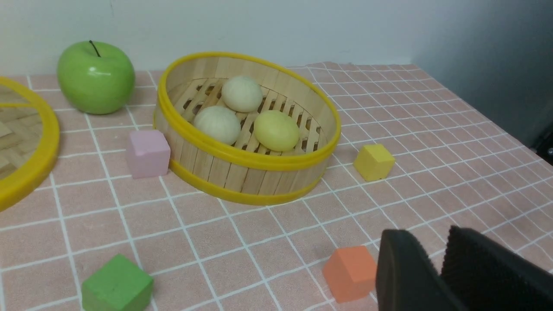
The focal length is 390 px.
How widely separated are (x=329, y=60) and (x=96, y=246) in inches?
22.37

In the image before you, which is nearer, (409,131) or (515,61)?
(409,131)

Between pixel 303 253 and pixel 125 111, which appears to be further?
pixel 125 111

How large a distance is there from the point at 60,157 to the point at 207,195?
0.148 meters

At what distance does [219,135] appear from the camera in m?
0.412

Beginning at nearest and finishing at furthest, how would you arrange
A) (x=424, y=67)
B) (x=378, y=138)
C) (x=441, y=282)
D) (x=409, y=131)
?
(x=441, y=282) → (x=378, y=138) → (x=409, y=131) → (x=424, y=67)

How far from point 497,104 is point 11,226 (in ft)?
4.827

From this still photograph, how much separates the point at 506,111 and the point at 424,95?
86.2 centimetres

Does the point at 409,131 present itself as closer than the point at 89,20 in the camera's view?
No

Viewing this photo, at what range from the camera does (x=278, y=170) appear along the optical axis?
398 mm

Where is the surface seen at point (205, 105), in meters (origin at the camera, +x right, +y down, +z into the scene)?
(-0.093, -0.070, 0.492)

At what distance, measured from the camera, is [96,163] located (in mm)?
398

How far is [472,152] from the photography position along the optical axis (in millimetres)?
678

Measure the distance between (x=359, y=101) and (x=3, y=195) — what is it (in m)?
0.545

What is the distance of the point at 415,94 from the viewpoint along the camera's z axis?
0.799 m

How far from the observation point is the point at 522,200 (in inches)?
23.80

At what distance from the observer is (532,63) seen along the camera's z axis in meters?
1.297

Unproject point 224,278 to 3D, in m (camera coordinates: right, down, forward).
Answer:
(-0.048, 0.104, 0.345)

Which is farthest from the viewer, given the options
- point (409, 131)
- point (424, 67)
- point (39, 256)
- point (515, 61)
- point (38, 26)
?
point (515, 61)

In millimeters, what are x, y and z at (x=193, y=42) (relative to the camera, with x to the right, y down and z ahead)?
(-124, -172, 569)

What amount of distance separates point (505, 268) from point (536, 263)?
19.53 inches

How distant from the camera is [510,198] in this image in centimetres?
59.7

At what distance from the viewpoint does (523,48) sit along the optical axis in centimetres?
118.1
